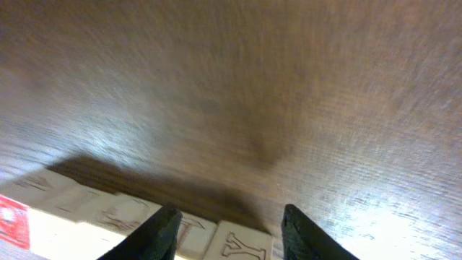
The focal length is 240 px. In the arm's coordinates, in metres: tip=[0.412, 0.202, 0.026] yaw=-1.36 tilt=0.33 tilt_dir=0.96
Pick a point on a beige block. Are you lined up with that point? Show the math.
Beige block: at (240, 243)
Going straight down, the gripper lands at: (241, 185)
Offset right in the picture ≈ 0.002 m
Offset up in the picture ≈ -0.026 m
Picture right, in the arm's axes = (cos(yaw), sin(yaw)) = (cos(-1.36), sin(-1.36)) = (0.209, -0.978)
Picture up, in the arm's axes = (-sin(yaw), cos(yaw)) = (0.978, 0.209)
Move = offset right * picture right + offset up * picture up = 0.002 * (0.209, -0.978) + (-0.026) * (0.978, 0.209) = (-0.025, -0.007) m
Target = tip + move = (0.412, 0.202) + (-0.025, -0.007) = (0.387, 0.195) m
Distance to move = sqrt((-0.025)^2 + (-0.007)^2) = 0.026 m
Lined up (within 0.02 m)? 0.026 >= 0.02, so no
